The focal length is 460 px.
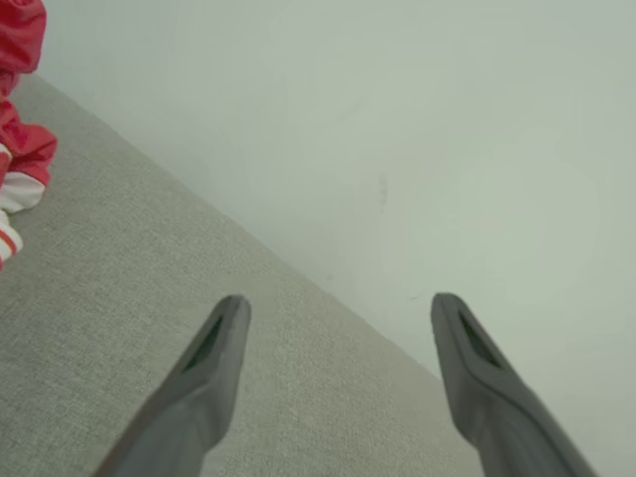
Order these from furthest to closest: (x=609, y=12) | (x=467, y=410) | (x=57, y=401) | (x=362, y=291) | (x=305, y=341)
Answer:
(x=362, y=291) → (x=609, y=12) → (x=305, y=341) → (x=57, y=401) → (x=467, y=410)

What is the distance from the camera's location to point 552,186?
0.58m

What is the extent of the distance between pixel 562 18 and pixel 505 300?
38.4cm

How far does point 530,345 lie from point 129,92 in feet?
2.24

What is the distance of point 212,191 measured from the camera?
1.940 feet

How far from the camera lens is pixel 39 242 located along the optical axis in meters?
0.23

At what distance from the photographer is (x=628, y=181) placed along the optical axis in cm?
57.4

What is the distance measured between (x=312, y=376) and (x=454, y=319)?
0.23 m

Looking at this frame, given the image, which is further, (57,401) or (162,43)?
(162,43)

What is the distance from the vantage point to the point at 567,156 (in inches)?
22.06

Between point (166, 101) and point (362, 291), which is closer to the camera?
point (166, 101)

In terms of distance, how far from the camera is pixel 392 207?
60.1cm

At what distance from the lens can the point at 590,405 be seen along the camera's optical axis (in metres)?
0.78

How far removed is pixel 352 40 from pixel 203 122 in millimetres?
199

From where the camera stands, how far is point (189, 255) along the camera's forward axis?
313 millimetres

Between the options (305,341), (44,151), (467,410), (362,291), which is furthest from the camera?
(362,291)

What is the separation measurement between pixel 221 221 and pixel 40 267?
17.6 cm

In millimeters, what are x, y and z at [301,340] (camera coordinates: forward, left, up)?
(331, 12, -75)

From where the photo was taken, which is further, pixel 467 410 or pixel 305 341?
pixel 305 341

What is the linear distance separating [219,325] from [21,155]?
0.607 feet

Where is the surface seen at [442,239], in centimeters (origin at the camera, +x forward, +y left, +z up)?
(62.3, -17.3, -0.2)

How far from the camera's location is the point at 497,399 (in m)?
0.07

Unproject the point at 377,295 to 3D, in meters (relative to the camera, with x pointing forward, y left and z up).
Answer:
(0.672, -0.089, -0.087)
